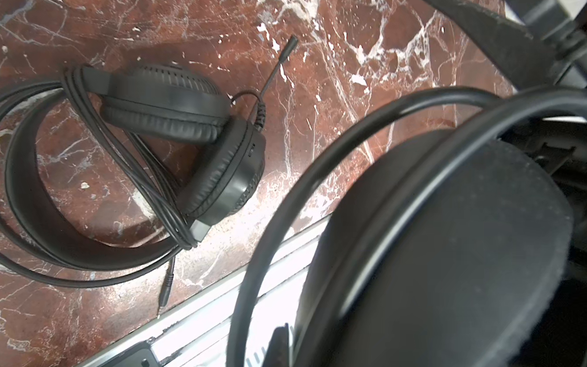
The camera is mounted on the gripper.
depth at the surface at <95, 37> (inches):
11
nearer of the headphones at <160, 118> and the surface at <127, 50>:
headphones at <160, 118>
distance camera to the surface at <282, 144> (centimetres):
38
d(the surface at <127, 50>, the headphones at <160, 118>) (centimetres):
12
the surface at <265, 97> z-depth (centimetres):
36
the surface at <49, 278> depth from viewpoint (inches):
10
